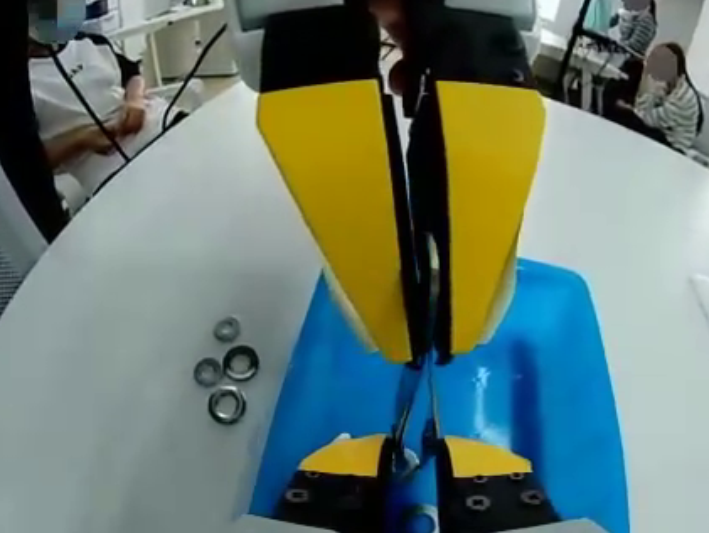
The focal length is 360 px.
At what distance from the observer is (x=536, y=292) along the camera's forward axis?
15.8cm

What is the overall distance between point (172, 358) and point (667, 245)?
0.427 metres

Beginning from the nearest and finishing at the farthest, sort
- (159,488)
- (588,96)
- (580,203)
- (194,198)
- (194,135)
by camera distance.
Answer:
(159,488)
(194,198)
(580,203)
(194,135)
(588,96)

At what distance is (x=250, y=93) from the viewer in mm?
441

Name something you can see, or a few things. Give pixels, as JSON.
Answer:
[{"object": "slim silver metal tweezers", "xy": [410, 390]}]

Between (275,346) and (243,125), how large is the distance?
28.0 centimetres

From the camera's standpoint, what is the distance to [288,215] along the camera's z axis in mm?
252

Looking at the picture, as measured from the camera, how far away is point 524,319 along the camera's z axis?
17.0 centimetres

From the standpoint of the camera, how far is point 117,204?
10.31 inches

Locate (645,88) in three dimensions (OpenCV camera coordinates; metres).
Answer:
(1.520, -1.014, 1.269)

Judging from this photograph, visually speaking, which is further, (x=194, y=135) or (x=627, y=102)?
(x=627, y=102)

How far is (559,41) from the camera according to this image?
1756 mm

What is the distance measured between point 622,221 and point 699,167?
0.516 meters

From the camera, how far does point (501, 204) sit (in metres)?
0.054

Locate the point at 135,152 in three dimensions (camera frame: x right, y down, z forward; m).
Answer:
(-0.536, -0.268, 0.708)

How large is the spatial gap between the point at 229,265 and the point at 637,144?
66.1 cm

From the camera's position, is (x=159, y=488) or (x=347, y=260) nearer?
(x=347, y=260)

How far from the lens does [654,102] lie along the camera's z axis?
4.094 feet
